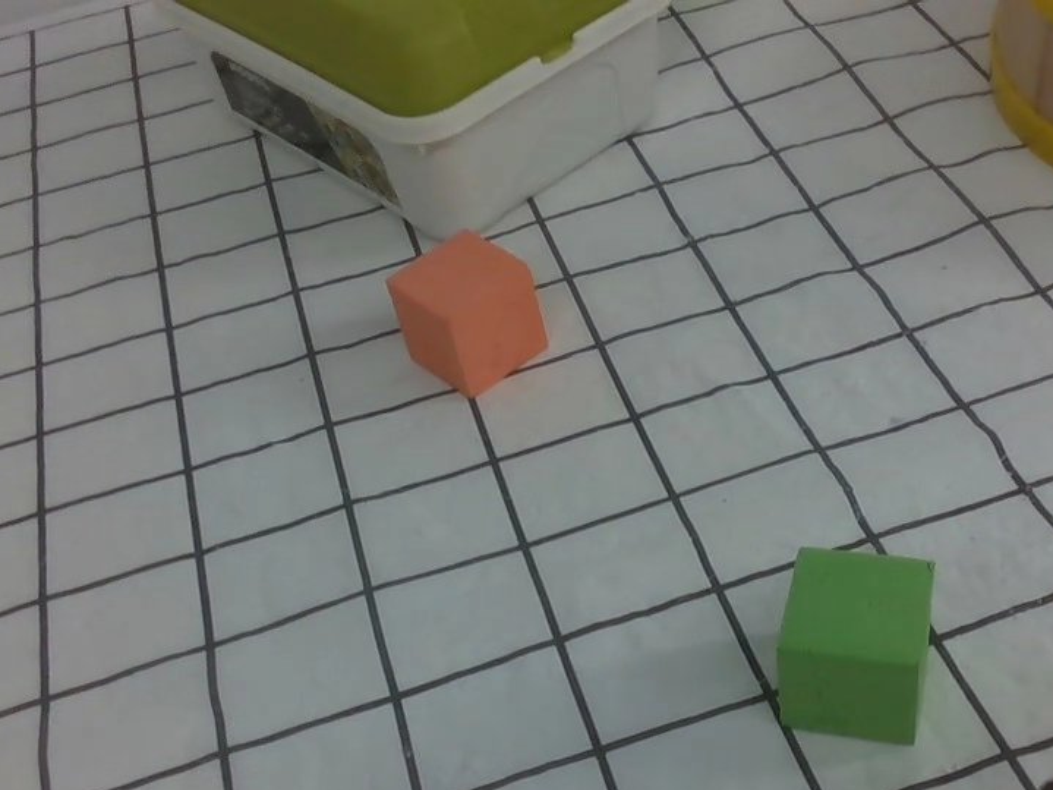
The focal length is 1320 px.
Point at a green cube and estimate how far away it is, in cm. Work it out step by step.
Pixel: (853, 645)
Edges: (842, 735), (866, 552)
Apparent span = √((866 − 842)² + (735 − 552)²) = 185 px
Actual span ≈ 4.8 cm
Depth = focal length × actual span ÷ apparent span = 1320 × 4.8 ÷ 185 = 34.2 cm
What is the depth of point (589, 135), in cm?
52.6
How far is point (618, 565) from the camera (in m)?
0.39
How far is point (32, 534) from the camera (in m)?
0.43
